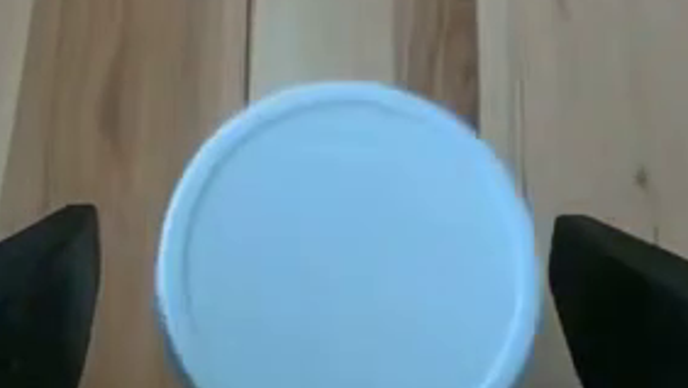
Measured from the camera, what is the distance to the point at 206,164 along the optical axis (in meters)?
0.08

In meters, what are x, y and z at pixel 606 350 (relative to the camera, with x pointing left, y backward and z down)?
(-0.030, -0.097, 0.018)

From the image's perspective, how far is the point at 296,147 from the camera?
8.5 centimetres

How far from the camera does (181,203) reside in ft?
0.27

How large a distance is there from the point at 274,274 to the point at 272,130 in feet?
0.05

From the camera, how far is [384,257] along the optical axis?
0.272 ft

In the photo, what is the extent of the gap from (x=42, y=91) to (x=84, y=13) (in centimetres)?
1.9

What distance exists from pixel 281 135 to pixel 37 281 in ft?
0.10

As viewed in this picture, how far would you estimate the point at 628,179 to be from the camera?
16.4 centimetres

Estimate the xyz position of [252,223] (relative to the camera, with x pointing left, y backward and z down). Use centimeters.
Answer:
(1.0, -8.2, 0.3)

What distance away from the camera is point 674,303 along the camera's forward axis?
0.08 meters

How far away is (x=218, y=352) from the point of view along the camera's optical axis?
3.08 inches

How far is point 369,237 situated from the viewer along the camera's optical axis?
84 millimetres

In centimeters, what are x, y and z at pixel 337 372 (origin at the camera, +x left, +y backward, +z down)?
(0.1, -7.9, 1.7)

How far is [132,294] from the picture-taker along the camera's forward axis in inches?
5.78

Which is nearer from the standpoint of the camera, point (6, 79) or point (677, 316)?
point (677, 316)

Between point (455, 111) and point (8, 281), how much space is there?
0.344ft

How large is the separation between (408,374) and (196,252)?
24 millimetres

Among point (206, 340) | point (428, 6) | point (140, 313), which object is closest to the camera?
point (206, 340)

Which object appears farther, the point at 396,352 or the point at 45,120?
the point at 45,120

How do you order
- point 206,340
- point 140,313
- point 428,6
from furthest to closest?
point 428,6, point 140,313, point 206,340

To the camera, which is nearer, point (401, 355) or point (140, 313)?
point (401, 355)
